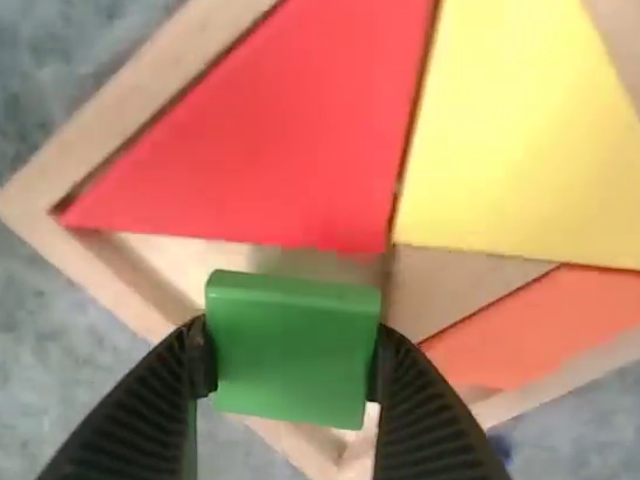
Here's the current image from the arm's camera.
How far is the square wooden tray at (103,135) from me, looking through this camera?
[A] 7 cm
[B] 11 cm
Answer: B
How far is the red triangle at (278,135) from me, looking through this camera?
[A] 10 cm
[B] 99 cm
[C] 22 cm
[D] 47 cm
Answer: A
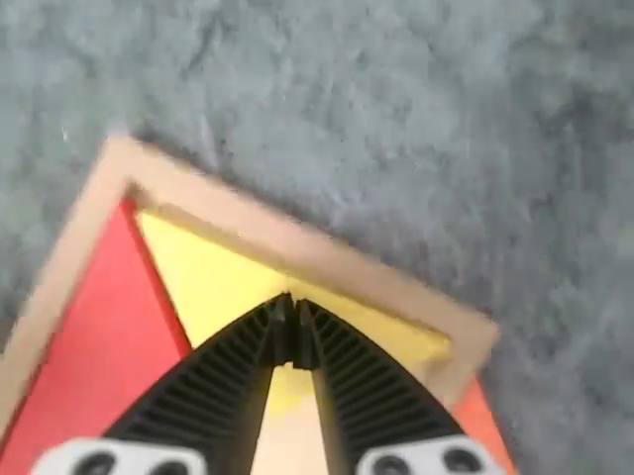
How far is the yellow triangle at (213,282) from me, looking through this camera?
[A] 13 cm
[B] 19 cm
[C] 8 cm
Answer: A
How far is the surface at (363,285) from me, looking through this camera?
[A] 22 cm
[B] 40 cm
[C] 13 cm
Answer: C
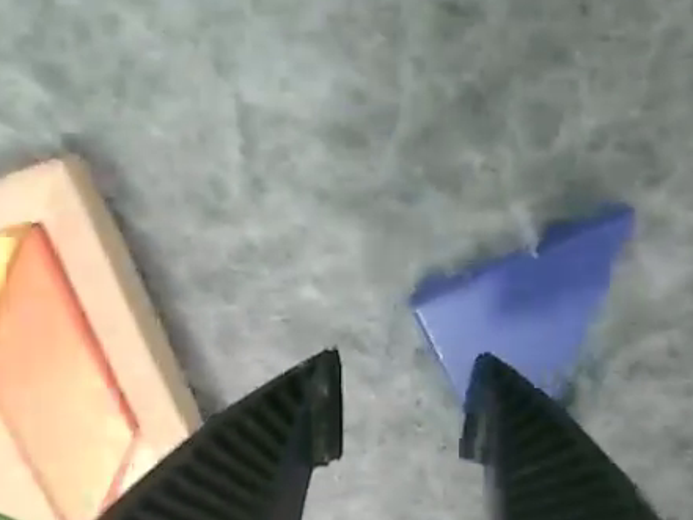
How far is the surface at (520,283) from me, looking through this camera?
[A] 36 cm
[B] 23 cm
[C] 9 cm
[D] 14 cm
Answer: D
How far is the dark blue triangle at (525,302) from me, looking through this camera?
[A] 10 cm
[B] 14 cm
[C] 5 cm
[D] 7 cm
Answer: B
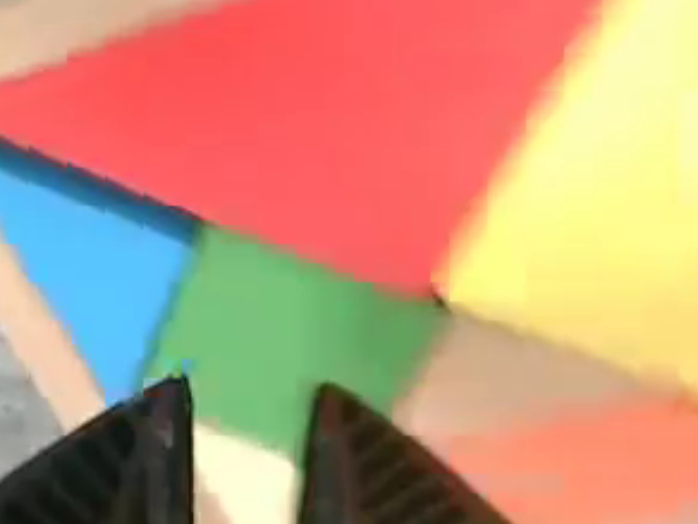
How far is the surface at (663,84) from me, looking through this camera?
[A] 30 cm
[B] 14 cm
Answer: B
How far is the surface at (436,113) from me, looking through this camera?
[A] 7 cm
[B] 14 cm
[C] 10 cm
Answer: B
